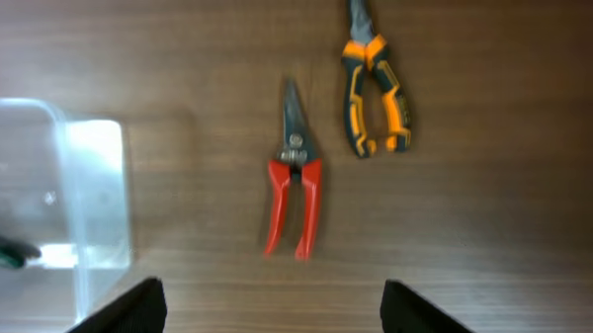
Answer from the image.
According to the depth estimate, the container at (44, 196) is thirty-four centimetres from the camera.
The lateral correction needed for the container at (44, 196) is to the left.
